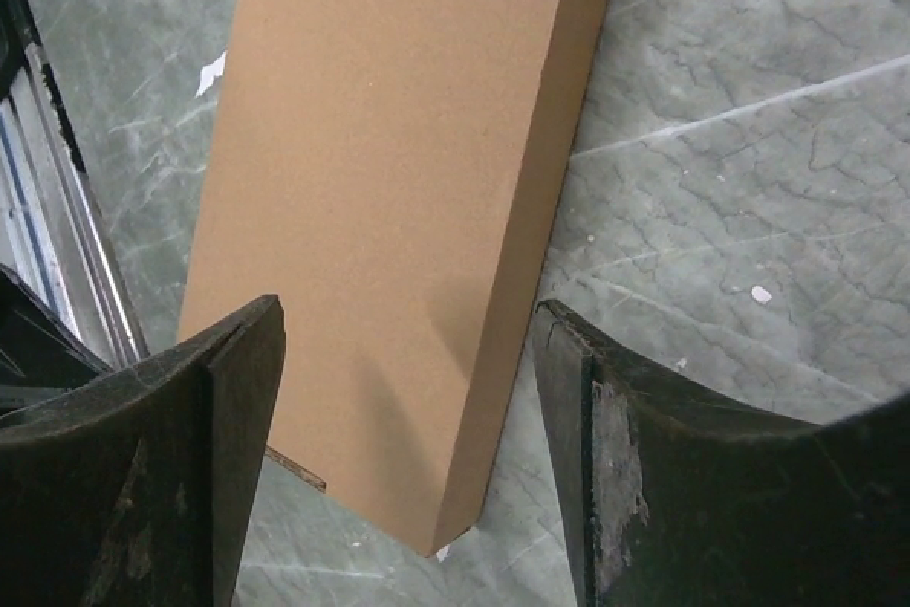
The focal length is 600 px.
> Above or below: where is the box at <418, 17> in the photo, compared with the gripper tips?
above
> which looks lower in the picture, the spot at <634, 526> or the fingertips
the spot at <634, 526>
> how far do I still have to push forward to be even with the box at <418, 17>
approximately 8.2 cm
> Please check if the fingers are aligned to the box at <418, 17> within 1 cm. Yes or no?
no
